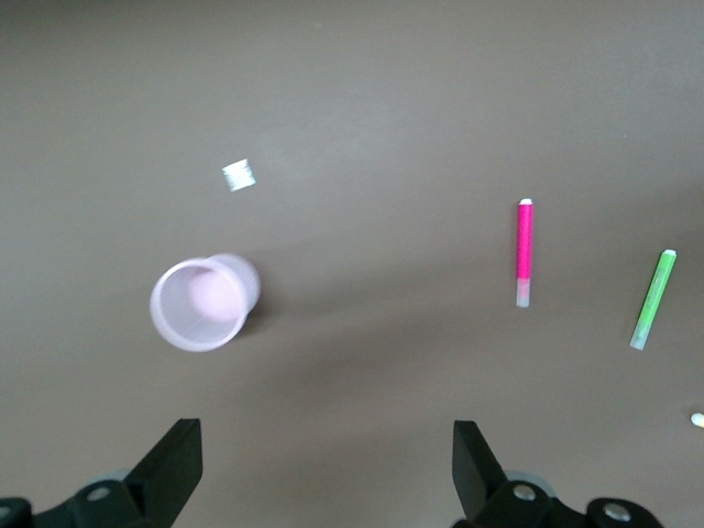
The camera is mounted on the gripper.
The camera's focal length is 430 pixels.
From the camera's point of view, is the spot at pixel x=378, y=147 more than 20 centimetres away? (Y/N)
Y
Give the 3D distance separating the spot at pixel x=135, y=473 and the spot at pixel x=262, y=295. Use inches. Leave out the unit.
16.0
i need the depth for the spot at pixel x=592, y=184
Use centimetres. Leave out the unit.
51.7
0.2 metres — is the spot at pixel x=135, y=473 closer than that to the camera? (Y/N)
Y
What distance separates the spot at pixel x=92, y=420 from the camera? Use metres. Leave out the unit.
0.530
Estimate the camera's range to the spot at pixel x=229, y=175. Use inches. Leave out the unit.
19.4
